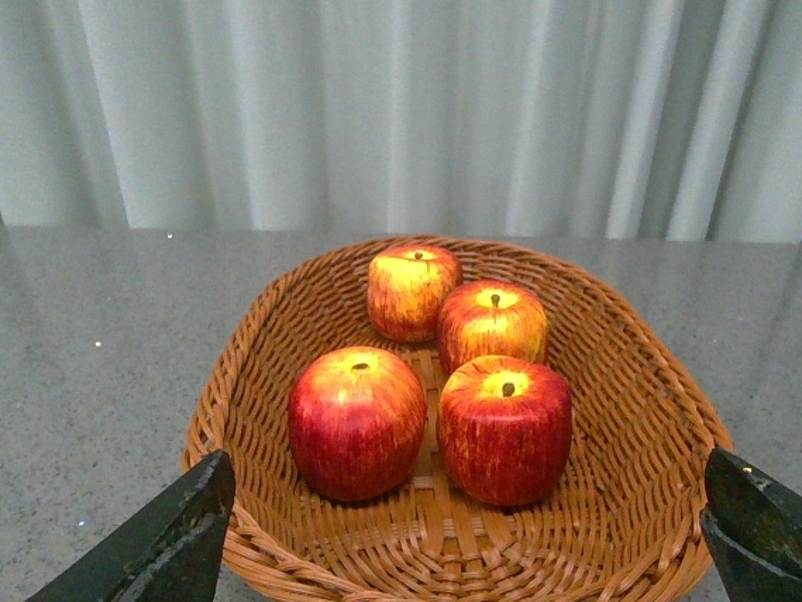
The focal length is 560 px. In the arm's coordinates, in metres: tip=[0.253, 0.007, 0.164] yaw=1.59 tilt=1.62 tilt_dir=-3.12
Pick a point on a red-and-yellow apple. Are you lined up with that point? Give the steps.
Red-and-yellow apple: at (486, 317)
Going straight down, the gripper lands: below the picture
Offset right in the picture ≈ 0.037 m
Offset up in the picture ≈ 0.212 m
Picture right, in the arm's axes = (cos(yaw), sin(yaw)) = (cos(1.59), sin(1.59)) = (-0.019, 1.000)
Picture up, in the arm's axes = (-sin(yaw), cos(yaw)) = (-1.000, -0.019)
Move = offset right × picture right + offset up × picture up = 0.037 × (-0.019, 1.000) + 0.212 × (-1.000, -0.019) = (-0.213, 0.033) m
Goal = tip + move = (0.253, 0.007) + (-0.213, 0.033) = (0.040, 0.040) m
Length of the move = √((-0.213)² + 0.033²) = 0.216 m
Lined up (within 0.02 m)? 0.216 ≥ 0.02, so no
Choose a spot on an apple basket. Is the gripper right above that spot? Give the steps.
Apple basket: at (433, 578)
Going straight down, the gripper lands: below the picture
Offset right in the picture ≈ 0.004 m
Offset up in the picture ≈ 0.084 m
Picture right, in the arm's axes = (cos(yaw), sin(yaw)) = (cos(1.59), sin(1.59)) = (-0.019, 1.000)
Picture up, in the arm's axes = (-sin(yaw), cos(yaw)) = (-1.000, -0.019)
Move = offset right × picture right + offset up × picture up = 0.004 × (-0.019, 1.000) + 0.084 × (-1.000, -0.019) = (-0.084, 0.002) m
Goal = tip + move = (0.253, 0.007) + (-0.084, 0.002) = (0.169, 0.009) m
Length of the move = √((-0.084)² + 0.002²) = 0.084 m
Lined up (within 0.02 m)? 0.084 ≥ 0.02, so no
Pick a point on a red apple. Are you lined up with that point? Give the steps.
Red apple: at (412, 277)
Going straight down, the gripper lands: below the picture
Offset right in the picture ≈ -0.006 m
Offset up in the picture ≈ 0.275 m
Picture right, in the arm's axes = (cos(yaw), sin(yaw)) = (cos(1.59), sin(1.59)) = (-0.019, 1.000)
Picture up, in the arm's axes = (-sin(yaw), cos(yaw)) = (-1.000, -0.019)
Move = offset right × picture right + offset up × picture up = -0.006 × (-0.019, 1.000) + 0.275 × (-1.000, -0.019) = (-0.275, -0.011) m
Goal = tip + move = (0.253, 0.007) + (-0.275, -0.011) = (-0.022, -0.004) m
Length of the move = √((-0.275)² + (-0.011)²) = 0.275 m
Lined up (within 0.02 m)? 0.275 ≥ 0.02, so no
